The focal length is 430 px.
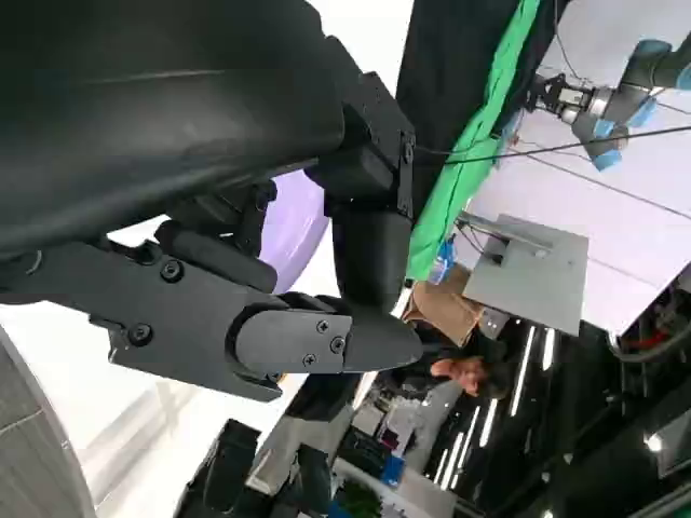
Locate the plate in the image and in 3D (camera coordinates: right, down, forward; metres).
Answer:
[299, 229], at (-0.054, -0.033, 0.448)

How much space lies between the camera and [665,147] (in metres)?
1.713

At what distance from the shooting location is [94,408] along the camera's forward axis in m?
0.278

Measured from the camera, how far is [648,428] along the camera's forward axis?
3.157 m

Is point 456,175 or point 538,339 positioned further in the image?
point 538,339

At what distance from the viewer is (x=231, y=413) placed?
51.7 cm

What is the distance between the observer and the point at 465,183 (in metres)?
1.045

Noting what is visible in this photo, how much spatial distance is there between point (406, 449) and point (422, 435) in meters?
0.275

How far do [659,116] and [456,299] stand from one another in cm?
122.3

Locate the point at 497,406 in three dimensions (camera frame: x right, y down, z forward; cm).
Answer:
(179.1, 179.8, 519.6)

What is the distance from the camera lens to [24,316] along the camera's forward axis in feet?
0.669

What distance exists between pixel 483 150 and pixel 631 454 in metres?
3.358

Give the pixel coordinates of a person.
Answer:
(465, 372)

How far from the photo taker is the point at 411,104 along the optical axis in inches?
30.09

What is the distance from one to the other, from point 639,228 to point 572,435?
9.586ft

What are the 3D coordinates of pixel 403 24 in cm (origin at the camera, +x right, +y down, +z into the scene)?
(6.5, -29.8, 53.0)

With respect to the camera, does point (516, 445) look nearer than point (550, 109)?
No

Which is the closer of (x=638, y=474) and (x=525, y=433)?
(x=638, y=474)

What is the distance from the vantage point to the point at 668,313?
382.4cm
